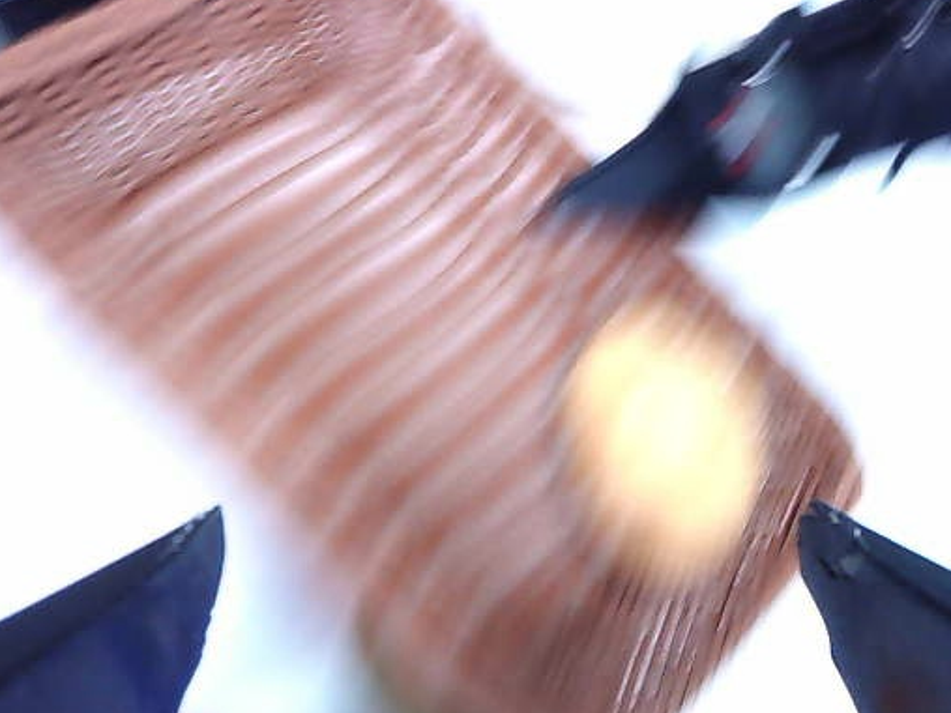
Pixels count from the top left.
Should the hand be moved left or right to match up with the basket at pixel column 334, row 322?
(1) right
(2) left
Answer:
(2) left
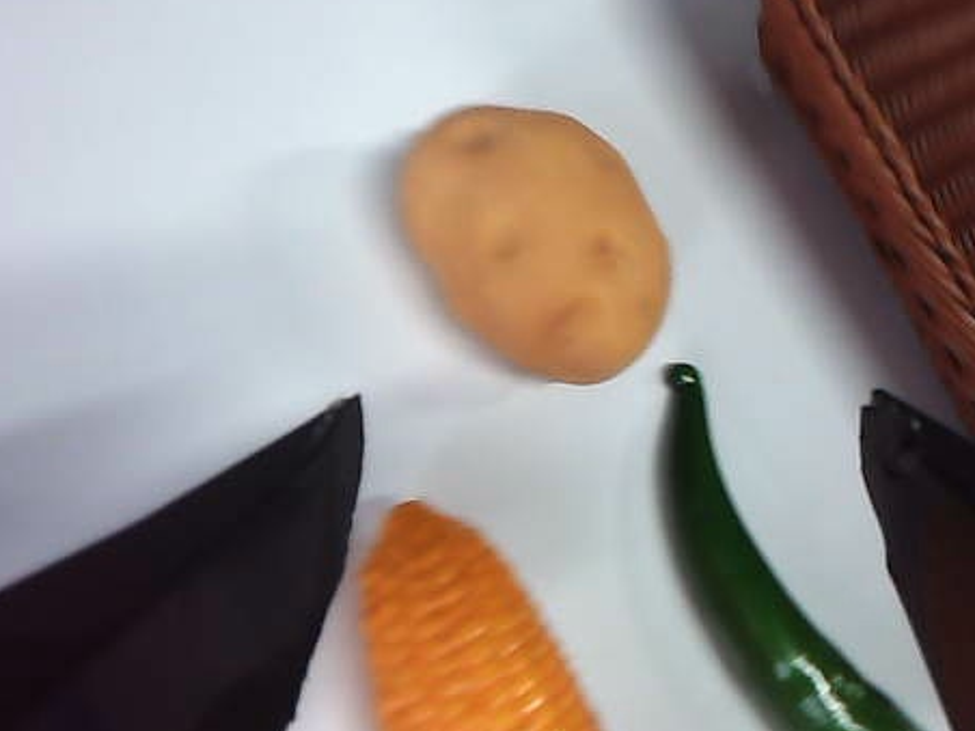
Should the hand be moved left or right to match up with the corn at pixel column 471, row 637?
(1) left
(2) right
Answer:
(1) left
